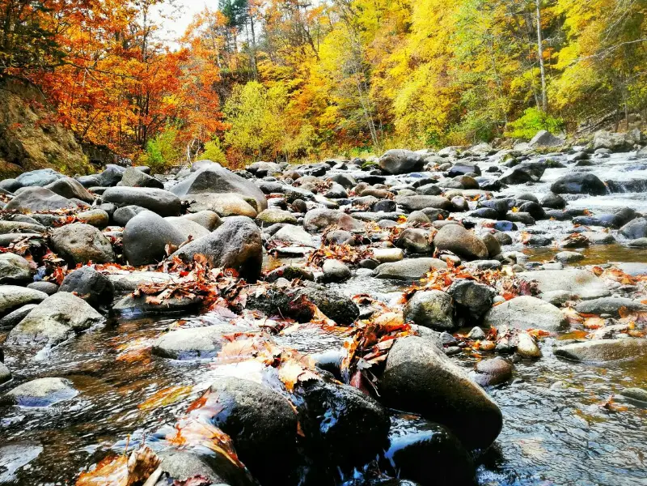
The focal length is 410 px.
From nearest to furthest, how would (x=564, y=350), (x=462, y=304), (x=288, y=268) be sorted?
(x=564, y=350) → (x=462, y=304) → (x=288, y=268)

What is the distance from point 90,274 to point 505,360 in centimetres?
353

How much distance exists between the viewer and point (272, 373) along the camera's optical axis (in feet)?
6.91

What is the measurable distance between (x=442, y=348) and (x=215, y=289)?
2.09 meters

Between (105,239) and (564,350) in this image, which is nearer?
(564,350)

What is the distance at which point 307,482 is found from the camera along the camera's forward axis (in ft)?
5.67

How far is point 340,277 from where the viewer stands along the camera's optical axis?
17.0ft

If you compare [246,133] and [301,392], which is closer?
[301,392]

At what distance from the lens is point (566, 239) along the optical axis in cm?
663

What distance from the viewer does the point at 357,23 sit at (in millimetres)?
34490

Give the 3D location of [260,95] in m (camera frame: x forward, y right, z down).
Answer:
(28.94, -4.43, -10.37)

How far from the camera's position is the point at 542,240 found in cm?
687

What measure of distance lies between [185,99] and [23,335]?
67.7ft

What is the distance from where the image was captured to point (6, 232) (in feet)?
16.6

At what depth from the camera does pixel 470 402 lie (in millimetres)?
2017

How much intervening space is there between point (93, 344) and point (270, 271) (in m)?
2.42

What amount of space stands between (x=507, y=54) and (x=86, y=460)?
27837mm

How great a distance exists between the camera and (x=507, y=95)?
81.4 ft

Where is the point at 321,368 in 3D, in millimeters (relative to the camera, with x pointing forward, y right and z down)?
(2311, -12, 710)

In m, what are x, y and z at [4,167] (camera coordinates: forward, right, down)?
(10.33, -8.03, -1.90)

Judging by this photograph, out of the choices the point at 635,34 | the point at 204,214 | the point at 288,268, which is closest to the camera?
the point at 288,268

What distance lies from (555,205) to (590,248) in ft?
10.7

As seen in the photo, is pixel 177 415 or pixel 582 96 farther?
pixel 582 96
